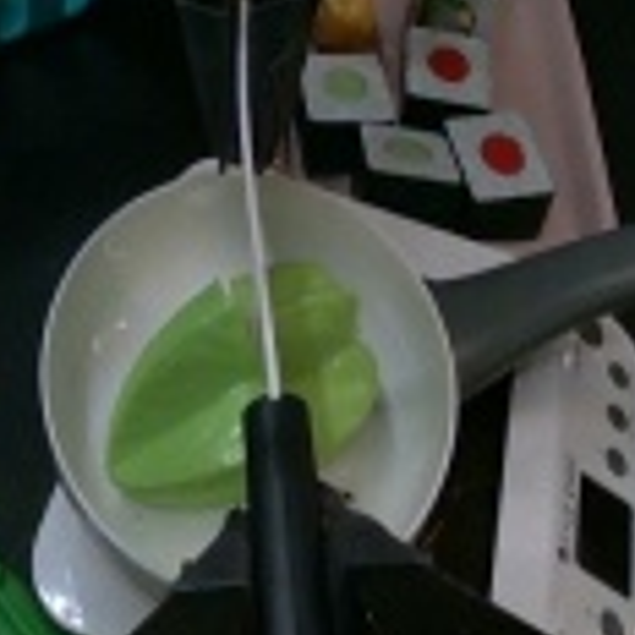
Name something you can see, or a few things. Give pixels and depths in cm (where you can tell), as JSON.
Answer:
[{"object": "white pan", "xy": [123, 292]}, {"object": "white scale", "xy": [599, 484], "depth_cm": 26.3}, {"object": "green starfruit", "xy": [194, 402]}]

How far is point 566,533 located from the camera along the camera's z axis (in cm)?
24.9

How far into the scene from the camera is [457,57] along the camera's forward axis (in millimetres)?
365

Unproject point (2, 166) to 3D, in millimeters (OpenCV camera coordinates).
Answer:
(-122, -43, 331)

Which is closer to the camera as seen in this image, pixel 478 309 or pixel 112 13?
pixel 478 309

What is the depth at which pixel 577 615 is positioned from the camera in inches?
9.35

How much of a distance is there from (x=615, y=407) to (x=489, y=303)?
0.059 meters

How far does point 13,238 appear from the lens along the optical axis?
31.5 centimetres

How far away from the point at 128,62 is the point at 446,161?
0.141 meters

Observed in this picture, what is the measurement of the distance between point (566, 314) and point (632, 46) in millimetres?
208

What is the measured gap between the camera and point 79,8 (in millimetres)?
374

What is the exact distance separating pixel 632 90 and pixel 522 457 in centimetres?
20.6

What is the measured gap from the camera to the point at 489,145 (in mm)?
337

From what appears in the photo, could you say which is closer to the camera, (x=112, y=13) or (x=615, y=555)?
(x=615, y=555)

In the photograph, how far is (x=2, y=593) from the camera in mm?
220

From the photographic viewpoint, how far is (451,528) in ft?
0.840

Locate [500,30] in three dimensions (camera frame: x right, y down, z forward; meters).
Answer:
(0.084, -0.099, 0.411)
